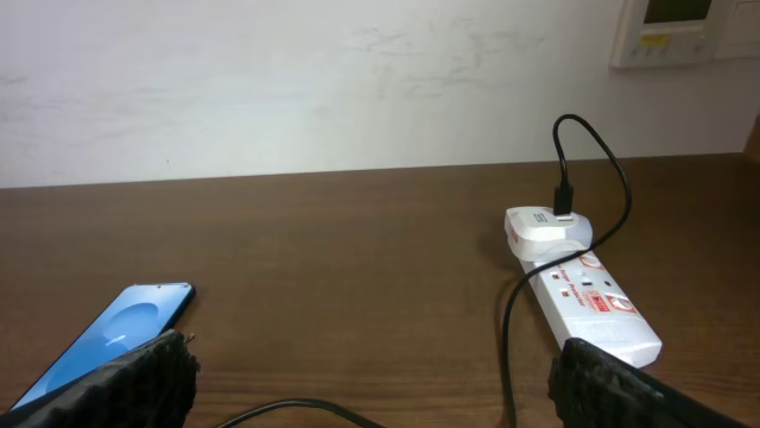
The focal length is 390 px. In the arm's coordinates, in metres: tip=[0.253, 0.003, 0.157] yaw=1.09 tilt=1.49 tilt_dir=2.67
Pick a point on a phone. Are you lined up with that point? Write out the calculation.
Phone: pixel (144, 313)
Going straight down, the gripper lands: below the image
Gap right in the image ~ -0.225 m
Gap up in the image ~ 0.192 m
Image right, in the arm's axes = (cos(yaw), sin(yaw)) = (cos(1.09), sin(1.09)) = (0.462, 0.887)
Image up, in the arm's axes = (-sin(yaw), cos(yaw)) = (-0.887, 0.462)
Move = gap right * image right + gap up * image up = -0.225 * (0.462, 0.887) + 0.192 * (-0.887, 0.462) = (-0.274, -0.111) m
Target = tip + move = (0.253, 0.003) + (-0.274, -0.111) = (-0.021, -0.108) m
Distance to move = sqrt((-0.274)**2 + (-0.111)**2) = 0.296 m
Lined up (within 0.02 m)? 0.296 >= 0.02, so no
